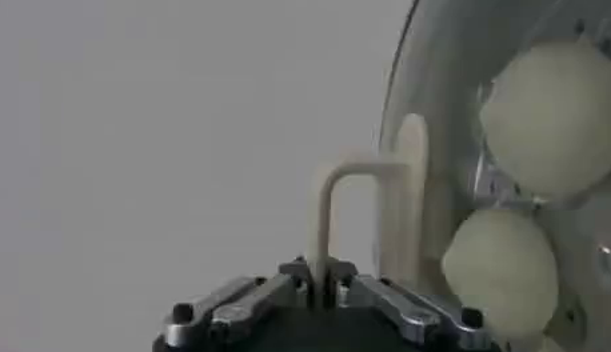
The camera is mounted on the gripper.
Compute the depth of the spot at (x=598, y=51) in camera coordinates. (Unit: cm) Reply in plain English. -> Roughly 20 cm.
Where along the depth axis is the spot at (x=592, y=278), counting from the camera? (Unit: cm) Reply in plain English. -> It's about 22 cm away.
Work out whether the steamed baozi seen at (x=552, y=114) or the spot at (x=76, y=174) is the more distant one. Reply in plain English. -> The spot at (x=76, y=174), it's more distant.
